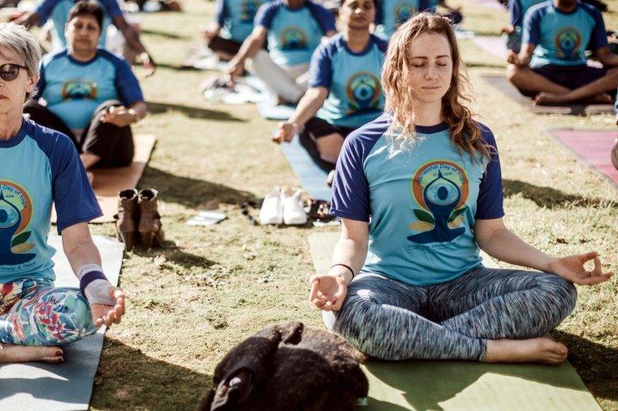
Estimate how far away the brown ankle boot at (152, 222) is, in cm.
550.8
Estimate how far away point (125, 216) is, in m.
5.516
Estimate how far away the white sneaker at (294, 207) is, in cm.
605.1
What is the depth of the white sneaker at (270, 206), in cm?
610.9
